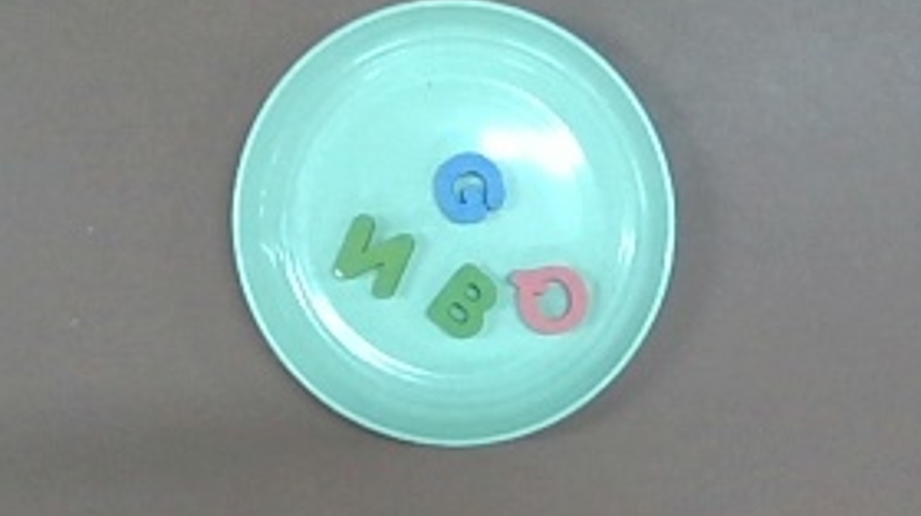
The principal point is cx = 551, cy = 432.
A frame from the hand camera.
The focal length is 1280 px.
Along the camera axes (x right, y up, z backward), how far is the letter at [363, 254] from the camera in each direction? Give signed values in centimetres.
(-8.6, 8.3, -59.1)
